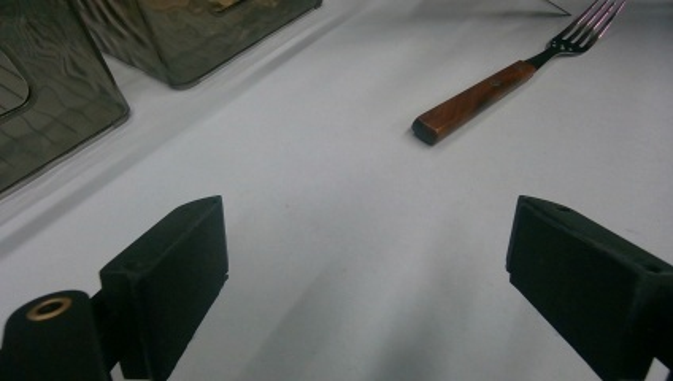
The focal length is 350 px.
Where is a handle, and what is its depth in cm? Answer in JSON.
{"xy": [449, 115], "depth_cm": 18.1}
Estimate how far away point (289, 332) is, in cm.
12.0
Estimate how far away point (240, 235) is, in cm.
14.3
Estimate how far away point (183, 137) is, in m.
0.179
